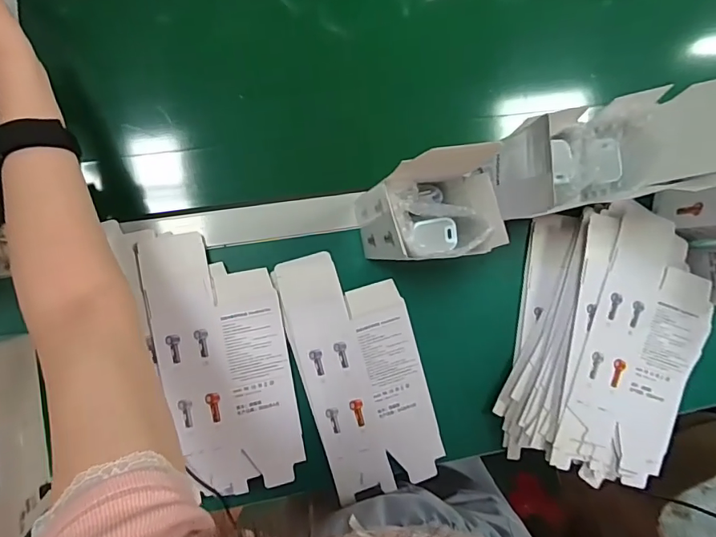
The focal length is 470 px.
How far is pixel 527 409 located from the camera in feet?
1.884

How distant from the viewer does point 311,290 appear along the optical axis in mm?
543

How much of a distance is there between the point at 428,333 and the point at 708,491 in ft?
3.527

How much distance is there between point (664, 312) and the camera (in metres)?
0.588

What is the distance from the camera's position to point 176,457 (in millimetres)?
271

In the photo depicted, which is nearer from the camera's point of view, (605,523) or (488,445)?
(488,445)

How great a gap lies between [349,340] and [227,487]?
0.690 ft

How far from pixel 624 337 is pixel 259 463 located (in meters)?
0.440

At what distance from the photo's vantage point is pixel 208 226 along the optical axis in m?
0.528

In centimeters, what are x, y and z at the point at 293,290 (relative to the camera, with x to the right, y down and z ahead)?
(-7.6, 2.6, 53.8)

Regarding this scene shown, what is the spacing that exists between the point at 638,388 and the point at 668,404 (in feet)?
0.141

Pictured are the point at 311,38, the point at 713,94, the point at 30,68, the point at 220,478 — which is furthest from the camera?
the point at 311,38

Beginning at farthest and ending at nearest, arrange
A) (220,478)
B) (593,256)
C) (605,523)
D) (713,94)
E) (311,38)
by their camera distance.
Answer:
(605,523)
(311,38)
(593,256)
(220,478)
(713,94)

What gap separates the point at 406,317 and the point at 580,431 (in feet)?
0.766

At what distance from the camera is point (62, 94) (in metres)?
0.558

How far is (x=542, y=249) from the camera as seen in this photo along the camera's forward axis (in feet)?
1.989

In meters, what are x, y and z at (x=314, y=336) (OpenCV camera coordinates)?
(-0.051, 0.078, 0.543)

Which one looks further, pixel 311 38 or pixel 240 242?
pixel 311 38

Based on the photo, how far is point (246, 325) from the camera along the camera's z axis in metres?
0.512

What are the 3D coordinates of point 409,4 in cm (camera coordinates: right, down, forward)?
(7.8, -41.2, 74.9)

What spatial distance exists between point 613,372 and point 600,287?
0.324ft

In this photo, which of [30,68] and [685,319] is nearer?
[30,68]

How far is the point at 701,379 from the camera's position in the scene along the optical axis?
0.941 meters
